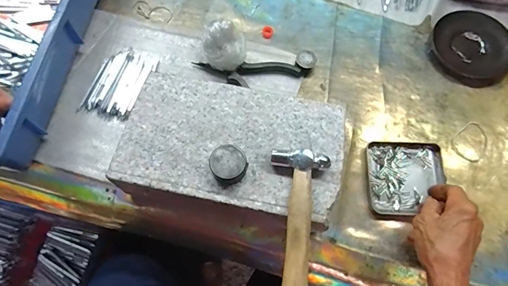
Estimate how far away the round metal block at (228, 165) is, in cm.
35.3
